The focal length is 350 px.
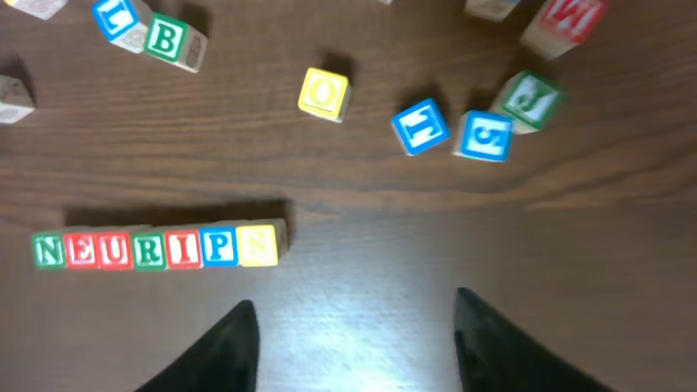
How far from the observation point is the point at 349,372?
30.0 centimetres

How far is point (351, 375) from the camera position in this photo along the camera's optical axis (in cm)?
30.0

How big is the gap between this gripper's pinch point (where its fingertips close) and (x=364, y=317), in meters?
0.211

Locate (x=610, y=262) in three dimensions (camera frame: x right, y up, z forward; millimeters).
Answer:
(201, -52, 265)

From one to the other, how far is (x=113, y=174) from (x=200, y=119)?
0.097m

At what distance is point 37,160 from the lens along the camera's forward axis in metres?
0.319

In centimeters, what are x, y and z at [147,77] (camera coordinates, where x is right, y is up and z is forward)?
(-16.7, 9.9, 29.8)

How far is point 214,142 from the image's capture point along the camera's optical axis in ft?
0.970

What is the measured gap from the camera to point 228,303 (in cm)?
30.8

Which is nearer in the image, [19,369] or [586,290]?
[586,290]

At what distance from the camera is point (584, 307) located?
27.0cm

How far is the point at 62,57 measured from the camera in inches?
12.04

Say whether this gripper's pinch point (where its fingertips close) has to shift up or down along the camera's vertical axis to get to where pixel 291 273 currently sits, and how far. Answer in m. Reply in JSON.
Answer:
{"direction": "down", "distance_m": 0.032}

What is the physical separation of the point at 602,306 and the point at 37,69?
0.511m

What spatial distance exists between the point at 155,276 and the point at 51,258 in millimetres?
80

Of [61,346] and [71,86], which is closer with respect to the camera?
[71,86]

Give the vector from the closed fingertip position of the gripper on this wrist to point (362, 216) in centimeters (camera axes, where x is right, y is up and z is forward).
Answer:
(1.4, 1.7, 19.1)

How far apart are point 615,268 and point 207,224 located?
31.6cm

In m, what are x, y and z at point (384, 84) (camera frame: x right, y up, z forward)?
(0.031, 0.085, 0.274)

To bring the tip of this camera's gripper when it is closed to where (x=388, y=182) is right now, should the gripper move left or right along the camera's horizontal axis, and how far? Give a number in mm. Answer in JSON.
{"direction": "right", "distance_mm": 35}

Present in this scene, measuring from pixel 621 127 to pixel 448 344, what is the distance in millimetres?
210

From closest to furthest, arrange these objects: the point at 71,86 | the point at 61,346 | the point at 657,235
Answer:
the point at 657,235
the point at 71,86
the point at 61,346

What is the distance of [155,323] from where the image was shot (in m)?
0.320

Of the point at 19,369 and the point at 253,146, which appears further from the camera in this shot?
the point at 19,369

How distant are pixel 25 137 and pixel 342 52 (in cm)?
29.7

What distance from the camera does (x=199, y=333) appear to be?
12.41 inches

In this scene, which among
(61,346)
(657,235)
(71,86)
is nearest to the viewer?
(657,235)
